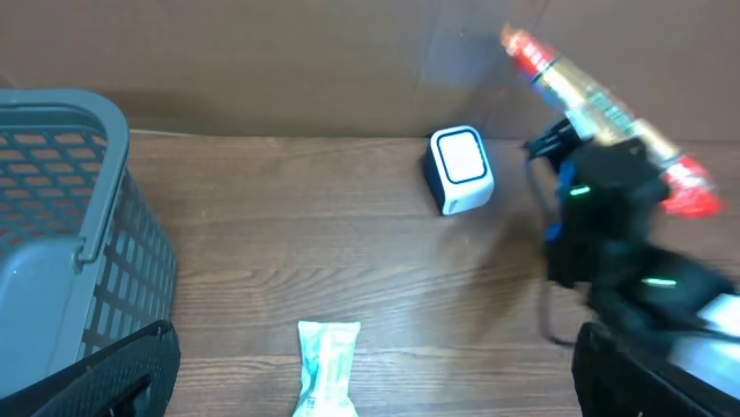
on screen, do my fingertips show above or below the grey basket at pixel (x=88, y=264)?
below

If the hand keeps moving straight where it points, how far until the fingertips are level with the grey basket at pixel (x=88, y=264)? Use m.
approximately 0.175 meters

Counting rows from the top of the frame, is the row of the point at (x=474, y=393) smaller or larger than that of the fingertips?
larger

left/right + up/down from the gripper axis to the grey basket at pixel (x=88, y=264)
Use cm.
left by 22.6 centimeters, down by 9.7 centimeters

